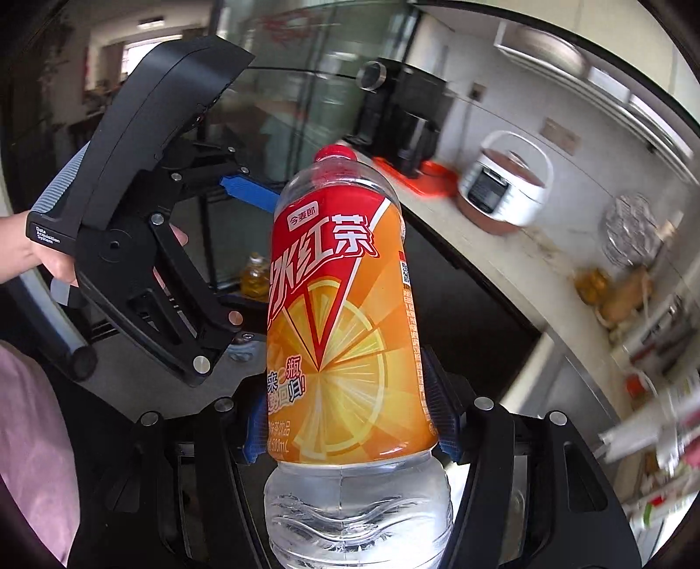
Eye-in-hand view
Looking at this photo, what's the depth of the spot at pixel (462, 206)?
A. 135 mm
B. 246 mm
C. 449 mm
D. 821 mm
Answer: D
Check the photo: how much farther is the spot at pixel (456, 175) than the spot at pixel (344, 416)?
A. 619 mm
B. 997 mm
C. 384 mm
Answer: B
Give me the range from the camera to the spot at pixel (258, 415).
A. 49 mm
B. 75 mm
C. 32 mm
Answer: B
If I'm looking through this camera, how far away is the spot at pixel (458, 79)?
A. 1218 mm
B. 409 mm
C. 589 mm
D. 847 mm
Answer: D
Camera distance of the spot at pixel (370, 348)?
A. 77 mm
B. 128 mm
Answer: A
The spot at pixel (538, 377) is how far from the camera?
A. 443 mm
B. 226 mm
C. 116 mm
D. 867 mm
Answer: A
